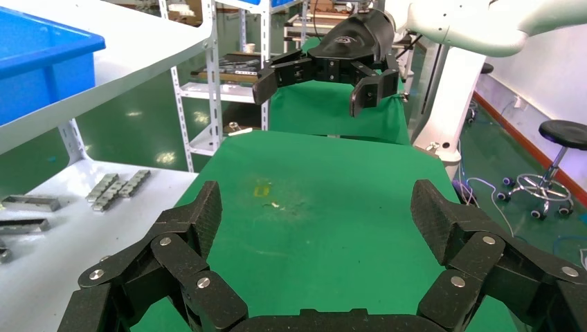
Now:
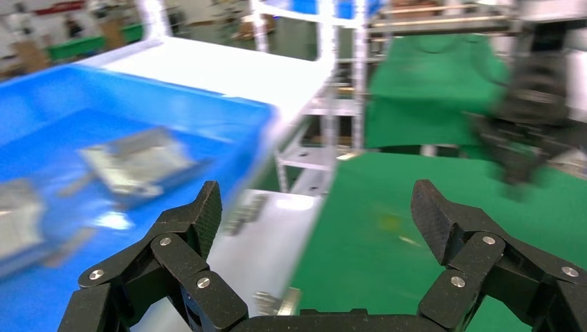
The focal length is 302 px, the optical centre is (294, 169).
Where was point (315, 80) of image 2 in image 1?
[187, 41]
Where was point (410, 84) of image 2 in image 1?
hidden
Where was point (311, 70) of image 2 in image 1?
[188, 34]
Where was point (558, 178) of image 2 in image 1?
[417, 156]
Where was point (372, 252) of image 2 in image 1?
[240, 217]
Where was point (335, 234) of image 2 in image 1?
hidden
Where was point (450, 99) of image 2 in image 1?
[347, 92]
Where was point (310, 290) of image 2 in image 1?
hidden
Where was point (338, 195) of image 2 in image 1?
[218, 166]
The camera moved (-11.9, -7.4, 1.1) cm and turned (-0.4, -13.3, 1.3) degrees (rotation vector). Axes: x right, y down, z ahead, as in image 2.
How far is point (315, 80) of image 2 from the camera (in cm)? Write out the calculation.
In image 1: (187, 41)
Lens distortion: small
Without the rotation = (187, 41) rotated by (0.4, 13.3, -1.3) degrees = (258, 47)
Disparity in x = 258 - 315 = -57 px
Pixels from centre = 258 - 294 = -36 px
Depth = (focal length * move right - pixels from centre * move ahead) / disparity = (302 * (-11.9) - (-36) * 1.1) / (-57) = (-3593.8 - (-39.6)) / (-57) = -3554.2 / (-57) = 62.4 cm
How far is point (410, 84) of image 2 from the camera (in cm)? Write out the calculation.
In image 1: hidden, so can't triangulate
Estimated depth ≈ 140.6 cm
